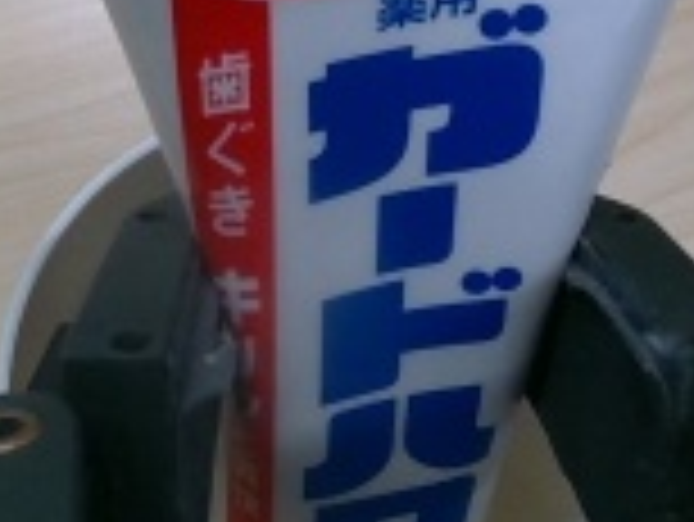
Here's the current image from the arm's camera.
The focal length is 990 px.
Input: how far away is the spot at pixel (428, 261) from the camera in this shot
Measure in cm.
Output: About 8.1 cm.
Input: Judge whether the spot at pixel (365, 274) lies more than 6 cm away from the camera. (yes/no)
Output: Yes.
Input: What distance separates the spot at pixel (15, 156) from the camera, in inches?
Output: About 9.1 in.
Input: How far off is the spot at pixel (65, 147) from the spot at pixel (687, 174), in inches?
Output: About 6.2 in.
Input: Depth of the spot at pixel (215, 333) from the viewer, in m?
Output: About 0.082 m.
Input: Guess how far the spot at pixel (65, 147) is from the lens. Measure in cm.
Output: About 23.5 cm.
